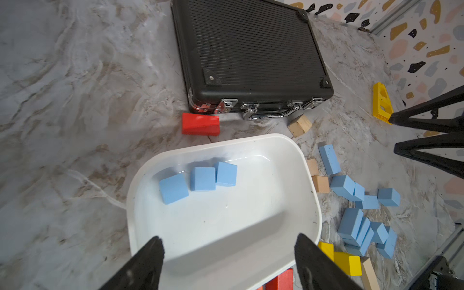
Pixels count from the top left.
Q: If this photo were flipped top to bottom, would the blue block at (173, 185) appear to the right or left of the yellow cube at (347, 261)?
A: Left
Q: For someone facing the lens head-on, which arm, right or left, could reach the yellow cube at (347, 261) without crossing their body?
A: Left
